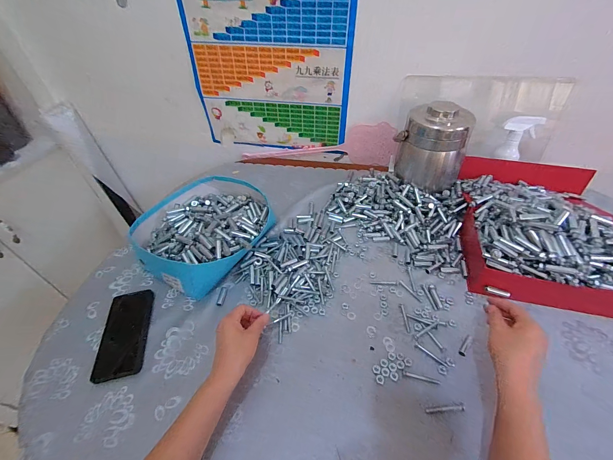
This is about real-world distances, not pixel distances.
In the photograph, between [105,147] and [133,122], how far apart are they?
0.16m

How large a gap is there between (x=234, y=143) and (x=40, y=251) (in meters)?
0.87

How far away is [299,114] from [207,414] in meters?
0.78

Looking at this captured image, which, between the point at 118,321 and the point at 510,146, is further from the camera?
the point at 510,146

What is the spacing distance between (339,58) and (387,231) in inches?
18.74

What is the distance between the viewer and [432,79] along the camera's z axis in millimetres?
757

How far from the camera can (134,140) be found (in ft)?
4.04

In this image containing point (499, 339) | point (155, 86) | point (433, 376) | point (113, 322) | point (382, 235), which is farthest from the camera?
point (155, 86)

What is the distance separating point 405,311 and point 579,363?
0.897ft

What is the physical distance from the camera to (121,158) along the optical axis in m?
1.21

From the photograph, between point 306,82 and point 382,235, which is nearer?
point 382,235

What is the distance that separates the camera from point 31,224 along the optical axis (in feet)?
3.26

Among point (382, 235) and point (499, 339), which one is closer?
point (499, 339)

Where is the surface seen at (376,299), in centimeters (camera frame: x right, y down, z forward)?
(13.8, 13.8, 54.0)

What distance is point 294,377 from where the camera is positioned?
45.3 centimetres

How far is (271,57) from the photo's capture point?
2.468ft

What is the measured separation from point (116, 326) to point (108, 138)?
0.97 meters

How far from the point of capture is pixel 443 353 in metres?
0.46

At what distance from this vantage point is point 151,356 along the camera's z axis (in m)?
0.48

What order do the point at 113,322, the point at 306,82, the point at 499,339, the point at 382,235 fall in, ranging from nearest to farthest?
the point at 499,339 → the point at 113,322 → the point at 382,235 → the point at 306,82

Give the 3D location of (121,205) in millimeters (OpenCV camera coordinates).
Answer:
(-860, -116, 1272)

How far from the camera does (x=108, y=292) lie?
1.883ft

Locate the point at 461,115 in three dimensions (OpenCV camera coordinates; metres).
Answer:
(0.349, -0.258, 0.617)
